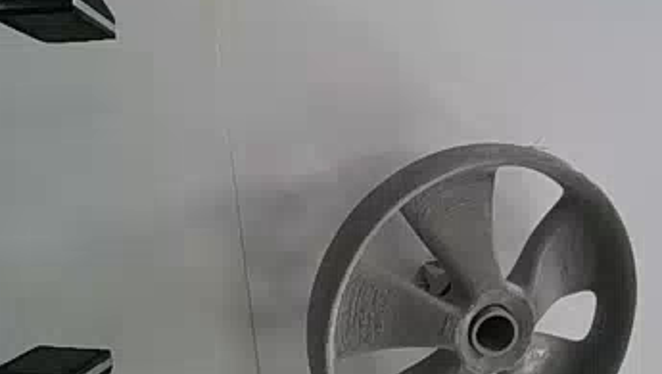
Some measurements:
How far from the surface at (56,131) is the surface at (273,117), in mm? Format: JSON
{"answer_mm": 198}

the depth at the surface at (50,303), in mm? Format: JSON
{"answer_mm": 389}

How far back from the lens is the surface at (227,127), in mm? Format: JSON
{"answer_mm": 384}

What's the spatial distance between the surface at (50,303) and the surface at (227,127), in mm? Format: JSON
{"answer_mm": 246}

the depth at the surface at (56,131), in mm? Format: JSON
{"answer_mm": 366}

What's the z-distance of the surface at (273,117) from the camera, in mm? Format: JSON
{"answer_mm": 388}

how far apart the surface at (486,133) and the surface at (563,62)
Give it in mm. Format: JSON
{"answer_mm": 100}

